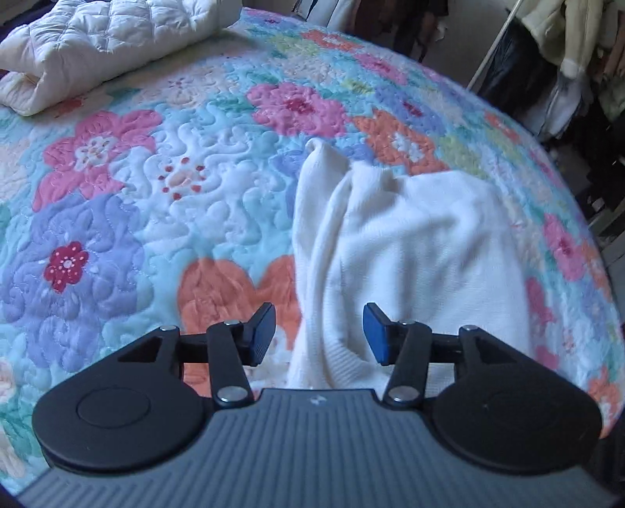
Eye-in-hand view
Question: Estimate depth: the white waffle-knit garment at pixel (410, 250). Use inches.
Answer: 9.0 in

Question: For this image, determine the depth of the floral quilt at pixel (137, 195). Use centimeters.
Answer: 23.4 cm

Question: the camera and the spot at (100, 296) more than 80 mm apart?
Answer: yes

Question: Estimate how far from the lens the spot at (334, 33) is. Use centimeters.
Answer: 73.6 cm

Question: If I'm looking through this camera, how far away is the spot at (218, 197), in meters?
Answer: 0.260 m

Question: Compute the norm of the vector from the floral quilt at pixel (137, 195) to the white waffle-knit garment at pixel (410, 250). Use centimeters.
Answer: 24.9 cm

